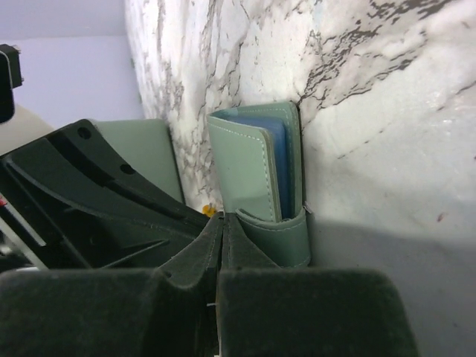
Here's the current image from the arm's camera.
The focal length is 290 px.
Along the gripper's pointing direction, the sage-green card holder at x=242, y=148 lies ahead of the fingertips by 1.1 cm.
